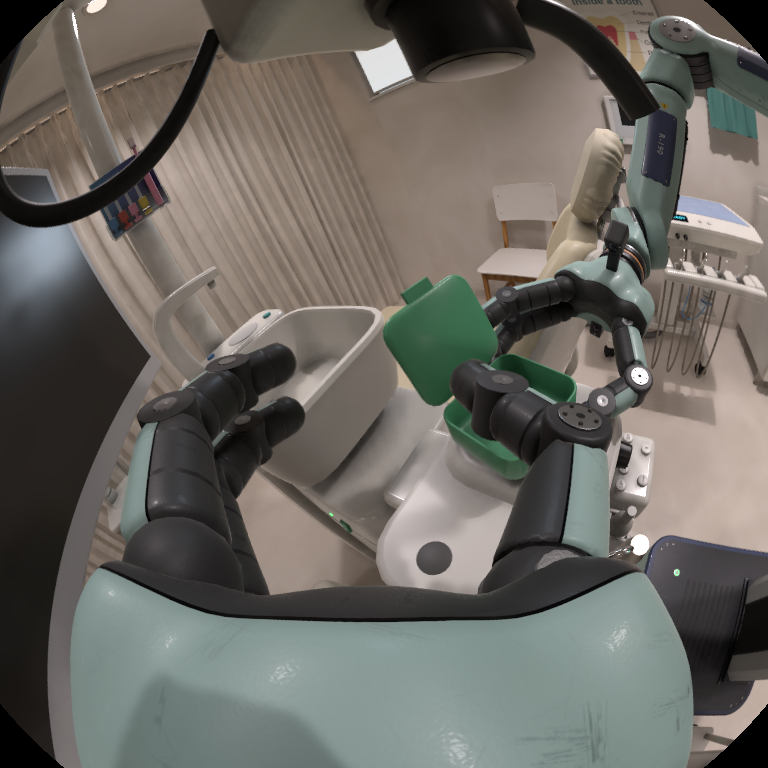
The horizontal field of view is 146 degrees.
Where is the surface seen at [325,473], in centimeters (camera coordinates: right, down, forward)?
(-7.5, 11.4, 36.8)

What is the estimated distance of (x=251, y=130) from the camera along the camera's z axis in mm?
1248

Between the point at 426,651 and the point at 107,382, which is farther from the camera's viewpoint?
the point at 107,382

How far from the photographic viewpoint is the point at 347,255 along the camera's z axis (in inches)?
80.28

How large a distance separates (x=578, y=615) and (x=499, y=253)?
1.969 m

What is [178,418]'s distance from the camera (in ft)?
0.245

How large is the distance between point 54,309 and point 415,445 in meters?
0.449

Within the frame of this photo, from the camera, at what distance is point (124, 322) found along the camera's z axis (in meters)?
0.234

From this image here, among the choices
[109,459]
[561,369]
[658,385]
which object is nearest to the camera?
[109,459]

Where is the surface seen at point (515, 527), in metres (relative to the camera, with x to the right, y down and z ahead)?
(0.031, 0.033, 0.060)

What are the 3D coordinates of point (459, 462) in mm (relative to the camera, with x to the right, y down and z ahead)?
(63, 65, 239)

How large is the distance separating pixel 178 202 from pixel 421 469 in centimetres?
168.8

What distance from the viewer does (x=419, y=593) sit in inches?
1.32

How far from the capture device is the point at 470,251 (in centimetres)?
198.6

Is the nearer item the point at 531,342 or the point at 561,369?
the point at 531,342

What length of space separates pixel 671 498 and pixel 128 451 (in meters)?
2.424

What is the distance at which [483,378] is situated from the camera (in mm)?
126

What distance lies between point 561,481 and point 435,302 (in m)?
0.189

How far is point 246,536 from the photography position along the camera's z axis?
0.270 feet

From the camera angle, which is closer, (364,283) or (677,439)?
(677,439)

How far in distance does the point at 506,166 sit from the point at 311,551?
90.73 inches

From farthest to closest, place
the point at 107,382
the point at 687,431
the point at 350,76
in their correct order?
the point at 350,76
the point at 687,431
the point at 107,382

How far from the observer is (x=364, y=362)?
37.2 cm
